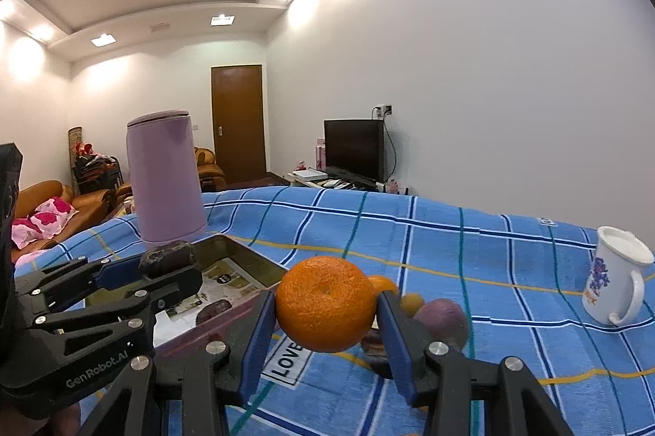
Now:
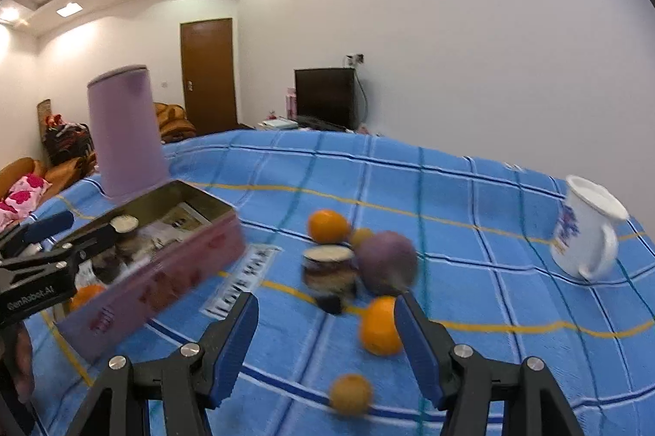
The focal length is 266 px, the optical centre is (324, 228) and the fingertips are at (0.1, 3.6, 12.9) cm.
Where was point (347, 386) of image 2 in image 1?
out of view
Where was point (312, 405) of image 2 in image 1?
out of view
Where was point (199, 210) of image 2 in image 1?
[244, 267]
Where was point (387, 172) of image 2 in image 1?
[430, 234]
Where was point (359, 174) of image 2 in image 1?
[403, 236]
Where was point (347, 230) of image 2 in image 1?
[398, 295]
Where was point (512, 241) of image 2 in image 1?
[548, 296]
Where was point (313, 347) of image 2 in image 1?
[372, 411]
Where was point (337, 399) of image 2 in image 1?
out of view
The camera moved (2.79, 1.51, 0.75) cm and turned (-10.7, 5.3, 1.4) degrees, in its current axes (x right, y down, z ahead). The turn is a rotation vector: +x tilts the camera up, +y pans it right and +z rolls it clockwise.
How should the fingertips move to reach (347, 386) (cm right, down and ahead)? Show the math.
Same point in image 1: out of view, so can't triangulate
Depth by eye: about 12.6 cm
Right of the camera: about 1.2 cm
Down from the camera: about 8.6 cm
Offset = (right, down, depth) - fingertips = (1.2, 8.6, 12.6) - (0.1, 3.6, 12.9) = (1.1, 5.0, -0.3) cm
Would the fingertips close on that exact spot? no
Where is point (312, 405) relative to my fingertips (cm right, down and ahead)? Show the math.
Same point in image 1: out of view, so can't triangulate
Depth by eye: about 13.0 cm
Right of the camera: about -0.7 cm
Down from the camera: about 10.3 cm
Offset = (right, down, depth) - fingertips = (-0.7, 10.3, 13.0) - (0.1, 3.6, 12.9) = (-0.8, 6.7, 0.1) cm
Would the fingertips close on that exact spot? no
